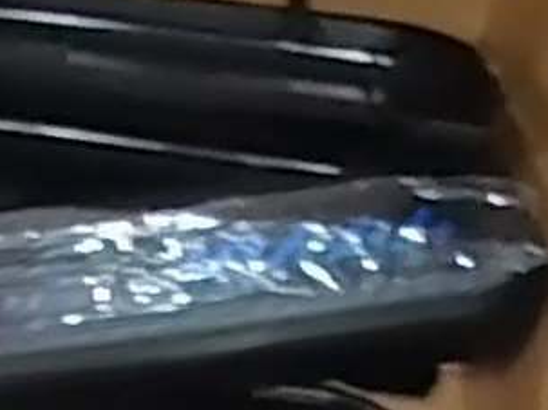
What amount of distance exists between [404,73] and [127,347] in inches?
12.35

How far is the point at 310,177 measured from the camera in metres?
0.908

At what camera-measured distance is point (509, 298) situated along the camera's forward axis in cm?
78.7

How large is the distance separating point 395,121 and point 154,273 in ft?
0.728

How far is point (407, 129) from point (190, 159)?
0.488ft

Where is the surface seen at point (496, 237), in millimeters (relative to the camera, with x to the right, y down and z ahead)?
(131, 20, 799)

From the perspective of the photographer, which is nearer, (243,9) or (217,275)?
(217,275)

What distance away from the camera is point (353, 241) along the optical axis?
78.1cm

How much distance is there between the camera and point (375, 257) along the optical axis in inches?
30.47

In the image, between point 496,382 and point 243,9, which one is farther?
point 243,9

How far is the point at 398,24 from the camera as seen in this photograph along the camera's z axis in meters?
0.931

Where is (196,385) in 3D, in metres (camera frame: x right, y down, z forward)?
(-0.044, 0.103, 0.746)

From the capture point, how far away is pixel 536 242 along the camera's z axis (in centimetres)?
80.6

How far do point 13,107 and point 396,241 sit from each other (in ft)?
0.952

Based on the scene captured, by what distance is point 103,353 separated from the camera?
0.730 meters

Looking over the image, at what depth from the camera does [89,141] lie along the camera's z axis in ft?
2.990

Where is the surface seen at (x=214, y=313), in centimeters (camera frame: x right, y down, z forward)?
(-3.4, 6.2, 74.9)

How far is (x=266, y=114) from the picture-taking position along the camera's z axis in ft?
2.986

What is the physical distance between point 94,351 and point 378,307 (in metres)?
0.165

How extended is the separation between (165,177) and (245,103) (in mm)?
74
